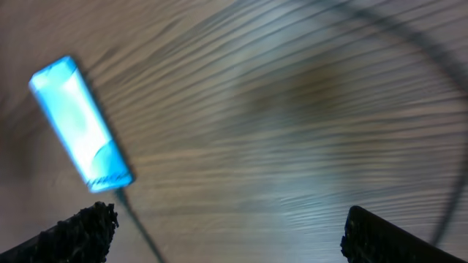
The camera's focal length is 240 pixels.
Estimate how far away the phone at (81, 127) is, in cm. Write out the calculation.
Physical size ≈ 15.7 cm
Edge pixels: (48, 66), (114, 188)
Apparent size = √((114 - 48)² + (188 - 66)²) = 139 px
Depth = focal length · physical size / apparent size = 240 · 15.7 / 139 = 27.1 cm
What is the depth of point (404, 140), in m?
0.193
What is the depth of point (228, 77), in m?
0.215
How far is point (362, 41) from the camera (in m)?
0.178
